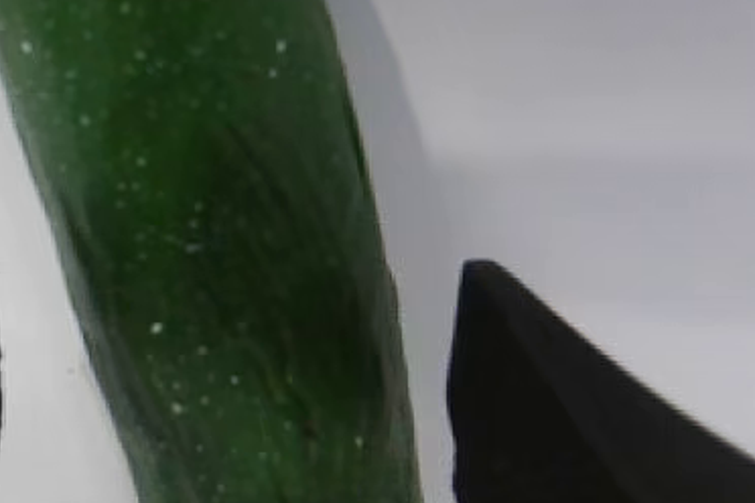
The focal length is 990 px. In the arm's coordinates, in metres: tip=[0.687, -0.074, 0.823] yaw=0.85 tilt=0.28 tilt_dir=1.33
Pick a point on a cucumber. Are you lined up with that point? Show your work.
Cucumber: at (189, 201)
Going straight down, the gripper lands at: (222, 331)
Gap right in the picture ~ -0.005 m
Gap up in the picture ~ 0.018 m
Picture right, in the arm's axes = (cos(yaw), sin(yaw)) = (cos(0.85), sin(0.85)) = (0.660, 0.751)
Picture up, in the arm's axes = (-sin(yaw), cos(yaw)) = (-0.751, 0.660)
Move = gap right * picture right + gap up * picture up = -0.005 * (0.660, 0.751) + 0.018 * (-0.751, 0.660) = (-0.017, 0.008) m
Target = tip + move = (0.687, -0.074) + (-0.017, 0.008) = (0.670, -0.066) m
Length of the move = sqrt((-0.017)**2 + 0.008**2) = 0.019 m
Lined up (within 0.02 m)? 0.019 < 0.02, so yes
